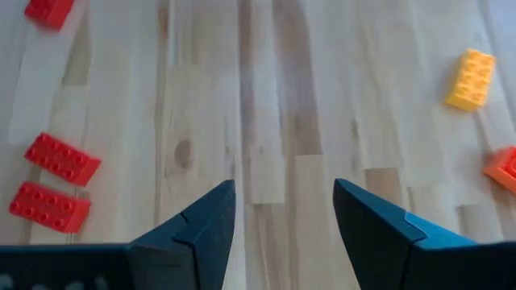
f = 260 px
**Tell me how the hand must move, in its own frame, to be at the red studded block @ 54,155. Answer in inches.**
8.9 to the left; 1.9 down; 5.9 forward

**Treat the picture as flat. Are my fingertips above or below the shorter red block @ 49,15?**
Below

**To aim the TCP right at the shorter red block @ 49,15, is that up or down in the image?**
up

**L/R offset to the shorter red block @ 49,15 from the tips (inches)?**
10.5 to the left

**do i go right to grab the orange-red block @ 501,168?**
Yes

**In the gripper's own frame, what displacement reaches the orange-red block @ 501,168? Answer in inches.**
9.1 to the right; 2.3 down; 5.6 forward

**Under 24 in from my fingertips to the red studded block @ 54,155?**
Yes

